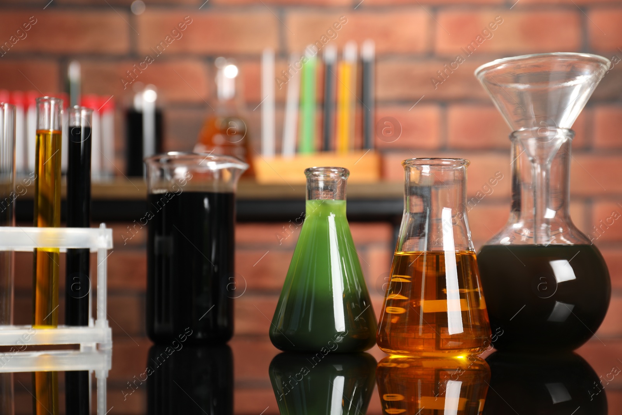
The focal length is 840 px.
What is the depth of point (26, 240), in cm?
59.3
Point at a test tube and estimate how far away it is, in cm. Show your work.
Location: (47, 210)
Opposite edges: (45, 328), (49, 96)
Span in the image = sqrt((49 - 45)**2 + (328 - 96)**2) = 232 px
Physical span ~ 16.6 cm
Depth = focal length * physical span / span in the image = 840 * 16.6 / 232 = 60.1 cm
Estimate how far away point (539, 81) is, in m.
0.605
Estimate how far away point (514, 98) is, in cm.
62.0
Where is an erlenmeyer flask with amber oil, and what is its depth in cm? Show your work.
Location: (435, 268)
Opposite edges: (433, 354), (437, 158)
Span in the image = sqrt((437 - 433)**2 + (354 - 158)**2) = 196 px
Physical span ~ 13.5 cm
Depth = focal length * physical span / span in the image = 840 * 13.5 / 196 = 57.9 cm
